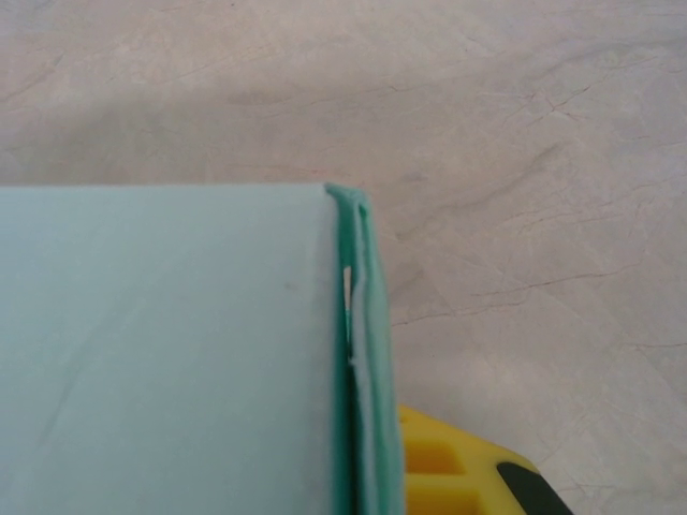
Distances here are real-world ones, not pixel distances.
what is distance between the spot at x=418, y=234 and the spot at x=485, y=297 1.8 inches
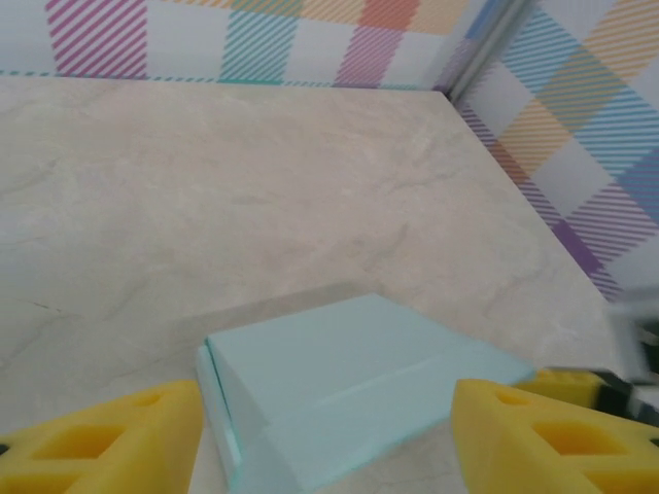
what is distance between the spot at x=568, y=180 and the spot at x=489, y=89 8.2 inches
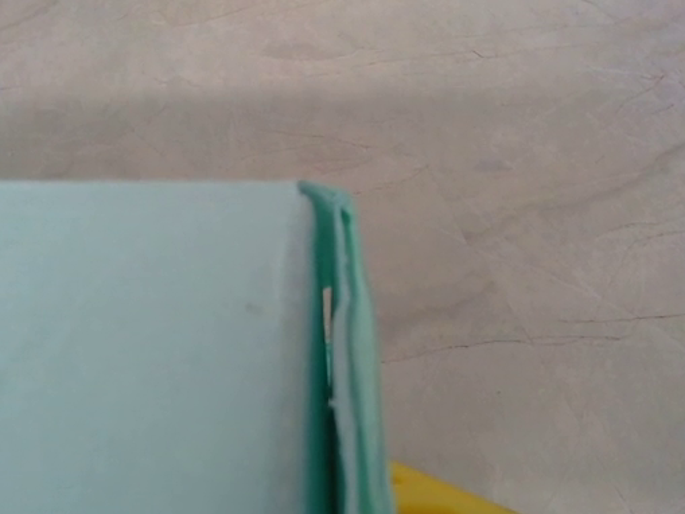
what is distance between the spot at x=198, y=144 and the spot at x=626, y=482 8.8 inches
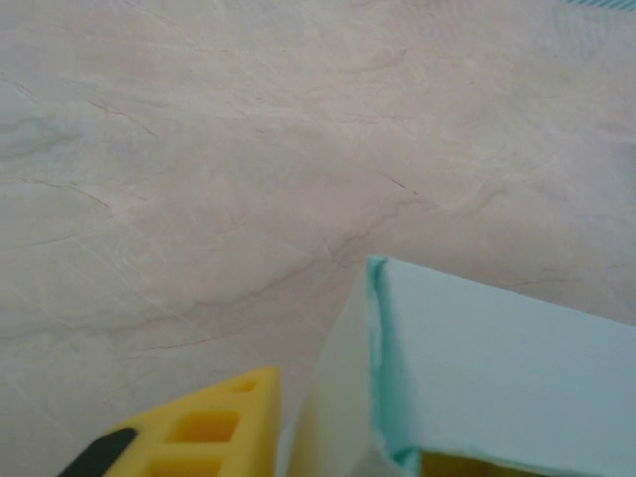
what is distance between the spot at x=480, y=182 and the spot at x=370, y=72 4.6 inches
